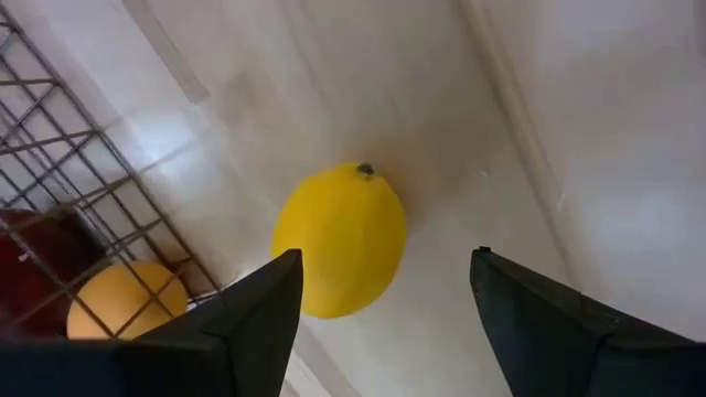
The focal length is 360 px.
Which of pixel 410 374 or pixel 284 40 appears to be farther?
pixel 410 374

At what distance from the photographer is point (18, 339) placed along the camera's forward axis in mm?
198

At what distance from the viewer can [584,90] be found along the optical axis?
0.117 metres

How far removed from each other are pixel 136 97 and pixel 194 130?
3.3cm

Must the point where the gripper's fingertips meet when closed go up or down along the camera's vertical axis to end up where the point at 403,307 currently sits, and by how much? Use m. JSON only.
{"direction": "down", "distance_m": 0.035}

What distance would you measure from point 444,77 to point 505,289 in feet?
0.256

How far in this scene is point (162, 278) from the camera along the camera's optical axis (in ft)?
0.640

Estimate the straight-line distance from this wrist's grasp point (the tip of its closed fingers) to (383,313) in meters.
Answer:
0.090

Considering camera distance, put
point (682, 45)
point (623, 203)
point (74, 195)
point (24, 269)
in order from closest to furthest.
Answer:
1. point (682, 45)
2. point (623, 203)
3. point (24, 269)
4. point (74, 195)

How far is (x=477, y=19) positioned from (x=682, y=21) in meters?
0.056

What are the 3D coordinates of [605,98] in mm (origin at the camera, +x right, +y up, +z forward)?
(81, 34, 116)

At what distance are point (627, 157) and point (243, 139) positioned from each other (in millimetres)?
152

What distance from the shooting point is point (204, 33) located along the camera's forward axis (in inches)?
5.72

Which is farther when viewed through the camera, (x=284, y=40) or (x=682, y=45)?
(x=284, y=40)

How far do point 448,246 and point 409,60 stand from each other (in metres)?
0.080

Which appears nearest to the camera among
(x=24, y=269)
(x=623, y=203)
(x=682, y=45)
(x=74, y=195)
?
(x=682, y=45)

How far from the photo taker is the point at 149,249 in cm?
22.1

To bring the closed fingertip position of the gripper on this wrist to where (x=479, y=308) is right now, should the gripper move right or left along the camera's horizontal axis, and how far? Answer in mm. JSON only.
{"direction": "right", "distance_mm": 24}

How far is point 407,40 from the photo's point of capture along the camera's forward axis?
0.125m

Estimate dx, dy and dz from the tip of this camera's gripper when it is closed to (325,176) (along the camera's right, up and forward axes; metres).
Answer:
(-0.021, 0.028, 0.021)

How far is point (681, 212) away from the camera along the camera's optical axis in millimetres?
125

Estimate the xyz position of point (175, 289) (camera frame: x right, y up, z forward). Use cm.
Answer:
(-10.0, -4.9, 19.7)

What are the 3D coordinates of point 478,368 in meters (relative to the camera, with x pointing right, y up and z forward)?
(0.065, -0.089, 0.189)

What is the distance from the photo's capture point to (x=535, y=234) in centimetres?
14.5

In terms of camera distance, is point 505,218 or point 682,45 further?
point 505,218

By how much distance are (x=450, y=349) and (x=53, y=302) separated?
0.227 metres

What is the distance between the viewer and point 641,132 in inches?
4.62
